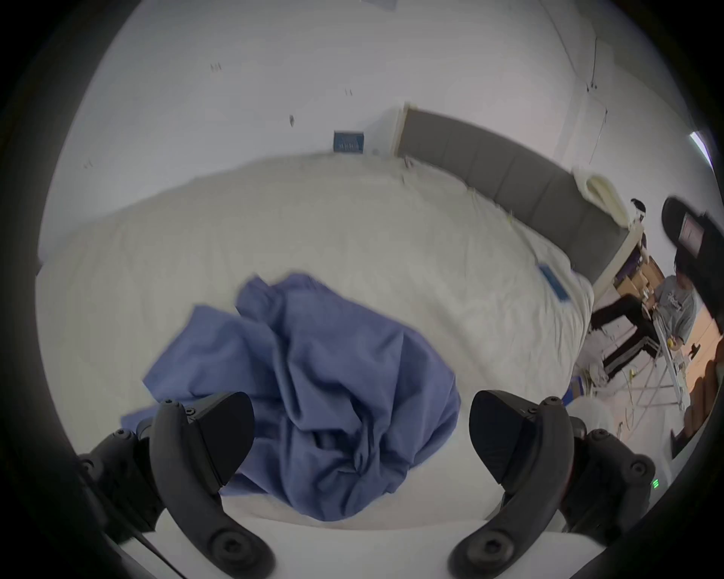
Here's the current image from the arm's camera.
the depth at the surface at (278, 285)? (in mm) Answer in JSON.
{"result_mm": 288}
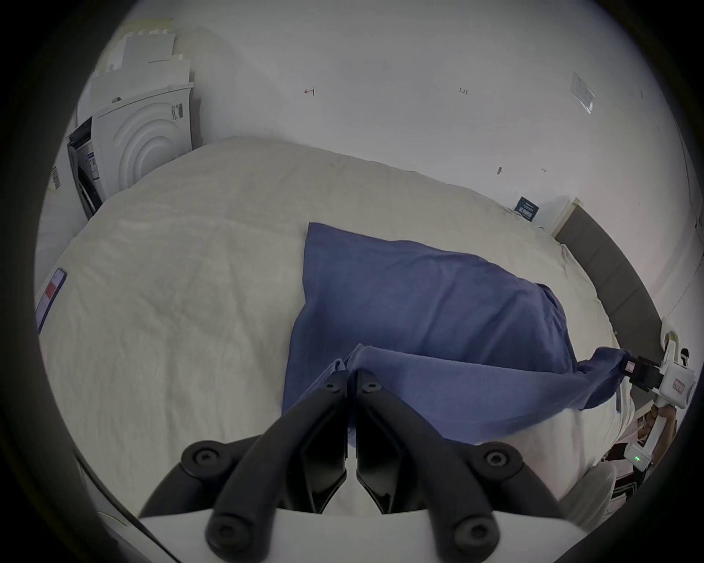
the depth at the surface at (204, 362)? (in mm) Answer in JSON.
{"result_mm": 186}
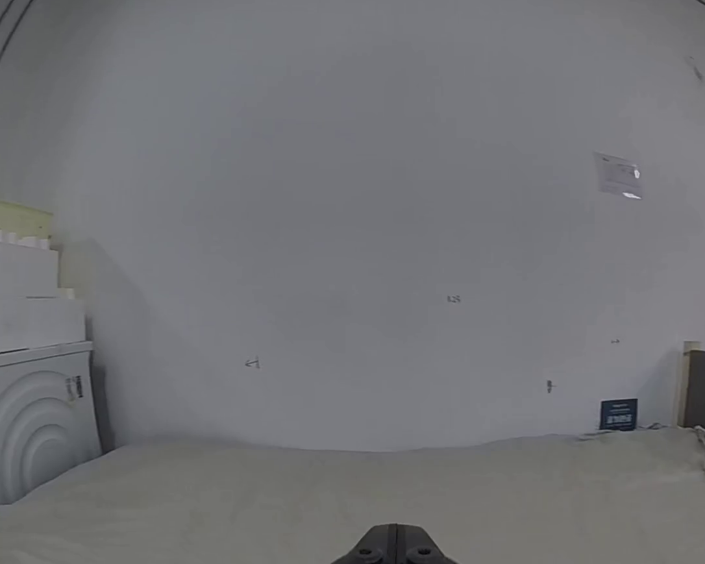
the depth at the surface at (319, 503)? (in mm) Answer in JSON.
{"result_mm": 667}
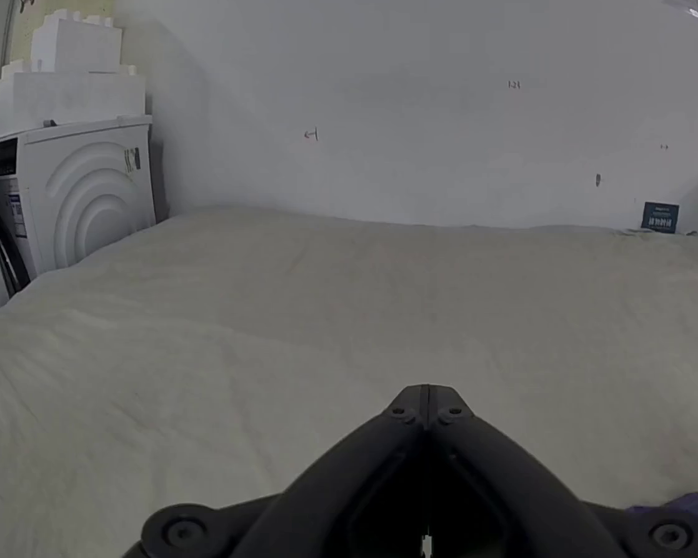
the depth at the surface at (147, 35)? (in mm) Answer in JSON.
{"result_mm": 1055}
